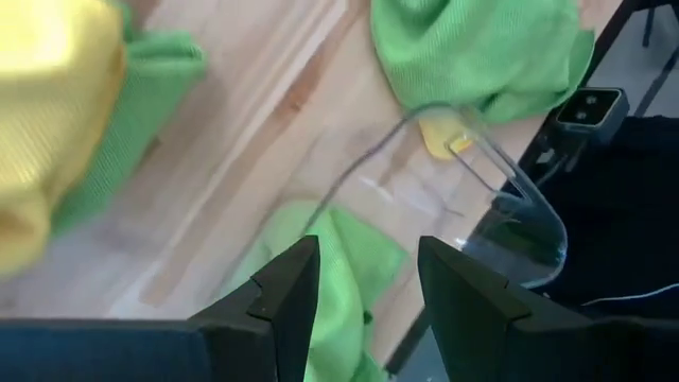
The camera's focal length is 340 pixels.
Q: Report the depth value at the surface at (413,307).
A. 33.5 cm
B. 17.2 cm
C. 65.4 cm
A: A
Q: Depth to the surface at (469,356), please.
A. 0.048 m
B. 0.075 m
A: B
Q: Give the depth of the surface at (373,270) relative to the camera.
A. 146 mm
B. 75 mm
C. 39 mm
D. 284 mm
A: D
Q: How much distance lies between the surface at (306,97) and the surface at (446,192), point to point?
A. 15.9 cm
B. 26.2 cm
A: A
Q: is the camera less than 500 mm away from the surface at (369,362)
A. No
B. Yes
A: B
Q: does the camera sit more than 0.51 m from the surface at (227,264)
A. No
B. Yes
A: A
